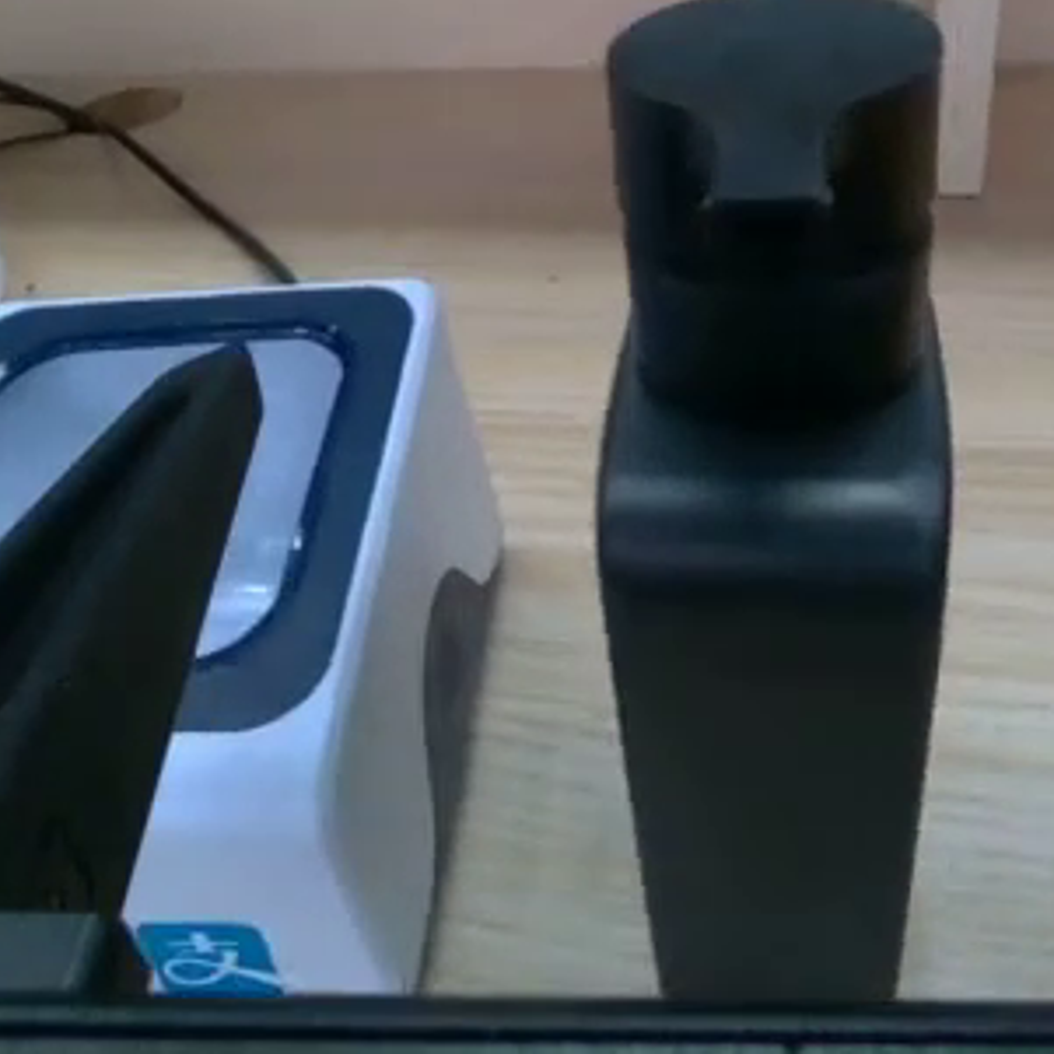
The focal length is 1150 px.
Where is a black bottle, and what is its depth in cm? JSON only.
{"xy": [775, 453], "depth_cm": 11.3}
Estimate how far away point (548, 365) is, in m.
0.312
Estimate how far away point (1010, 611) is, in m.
0.231
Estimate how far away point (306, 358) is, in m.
0.204
